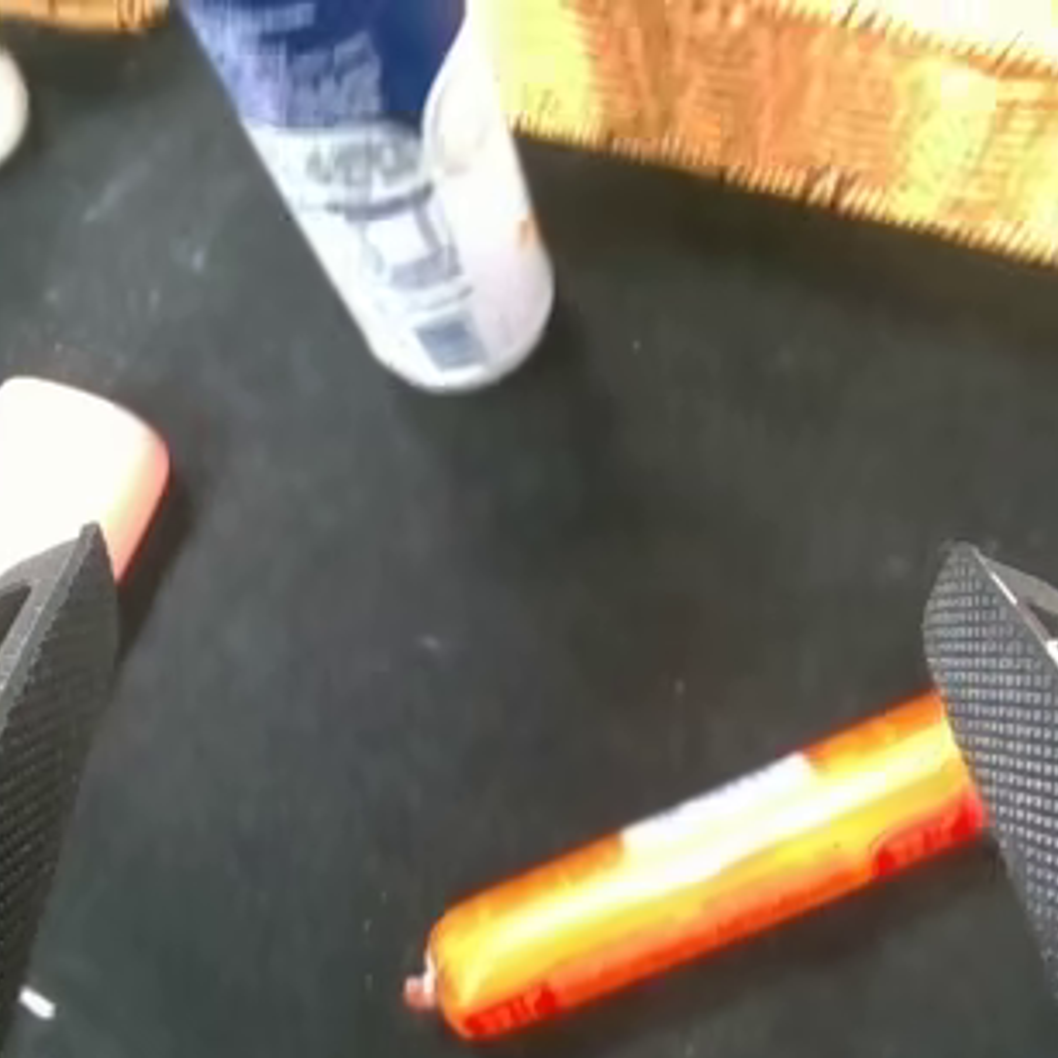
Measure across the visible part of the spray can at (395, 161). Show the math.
Actual size ~ 4.7 cm
Endpoints: (294, 214), (501, 106)
Size in the image = sqrt((501 - 294)**2 + (214 - 106)**2) = 233 px
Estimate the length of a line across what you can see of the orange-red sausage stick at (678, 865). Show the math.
Actual size ~ 2.8 cm
Endpoints: (657, 817), (715, 946)
Size in the image = sqrt((715 - 657)**2 + (946 - 817)**2) = 141 px
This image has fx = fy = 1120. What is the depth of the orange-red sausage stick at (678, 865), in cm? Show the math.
Distance from the camera = focal length * actual size / size in the image = 1120 * 2.8 / 141 = 22.2 cm
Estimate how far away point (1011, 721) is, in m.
0.109
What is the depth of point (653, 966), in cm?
23.2
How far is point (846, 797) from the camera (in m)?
0.223
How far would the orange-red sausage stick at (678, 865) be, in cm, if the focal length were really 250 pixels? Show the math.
Distance from the camera = focal length * actual size / size in the image = 250 * 2.8 / 141 = 5.0 cm
